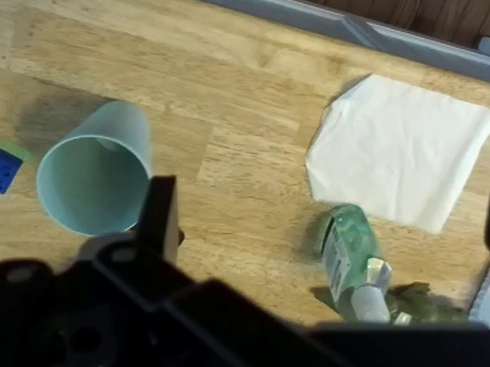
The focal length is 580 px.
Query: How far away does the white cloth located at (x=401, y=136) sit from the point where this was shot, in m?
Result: 0.582
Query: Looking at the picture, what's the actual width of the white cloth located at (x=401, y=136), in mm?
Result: 167
